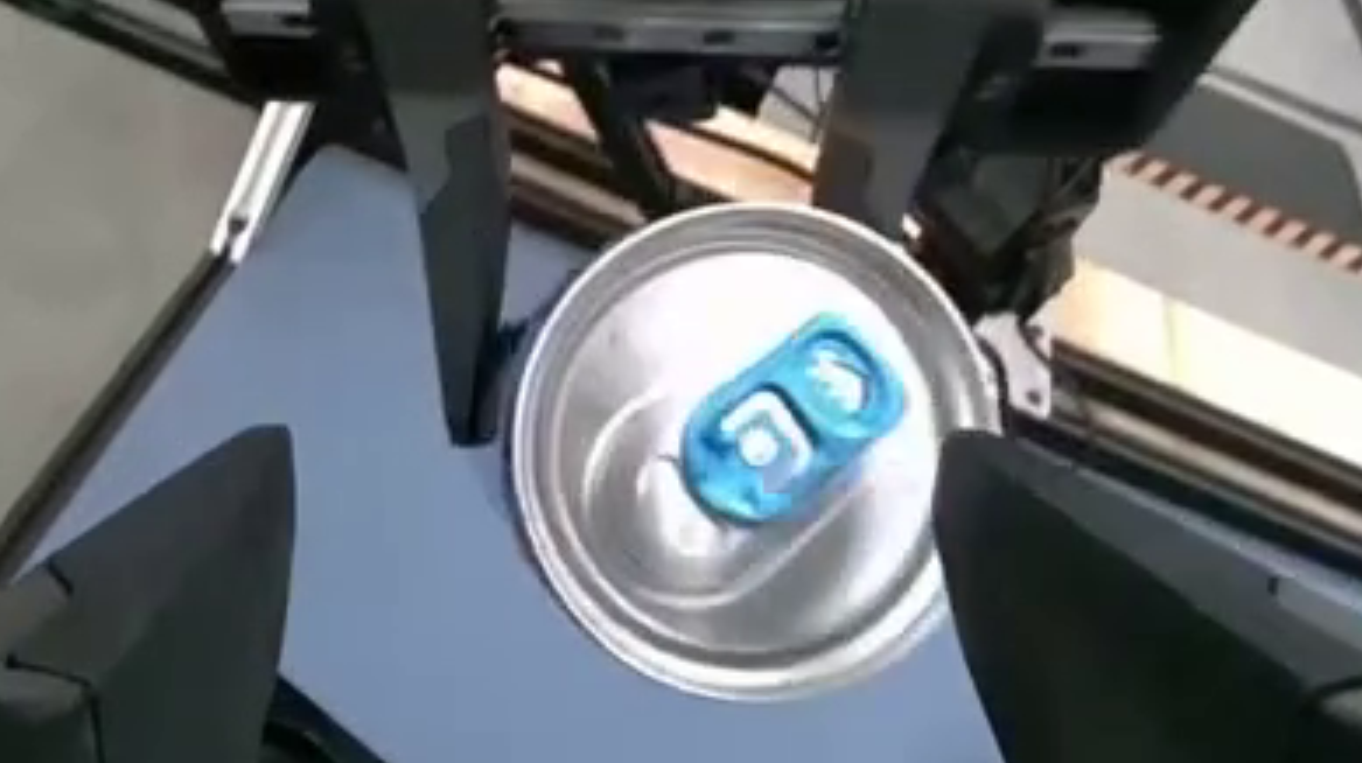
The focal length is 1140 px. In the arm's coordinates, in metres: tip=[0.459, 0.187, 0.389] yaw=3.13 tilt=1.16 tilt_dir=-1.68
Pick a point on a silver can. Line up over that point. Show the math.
Silver can: pixel (758, 372)
Where the gripper would land: (610, 527)
Error right in the picture ≈ 0.014 m
Error up in the picture ≈ 0.013 m
Picture right, in the arm's axes = (cos(yaw), sin(yaw)) = (cos(3.13), sin(3.13)) = (-1.000, 0.012)
Picture up, in the arm's axes = (-sin(yaw), cos(yaw)) = (-0.012, -1.000)
Move = error right × picture right + error up × picture up = 0.014 × (-1.000, 0.012) + 0.013 × (-0.012, -1.000) = (-0.014, -0.013) m
Target = tip + move = (0.459, 0.187) + (-0.014, -0.013) = (0.445, 0.174) m
Distance to move = √((-0.014)² + (-0.013)²) = 0.019 m
Lined up before the move (within 0.02 m)? 0.019 < 0.02, so yes
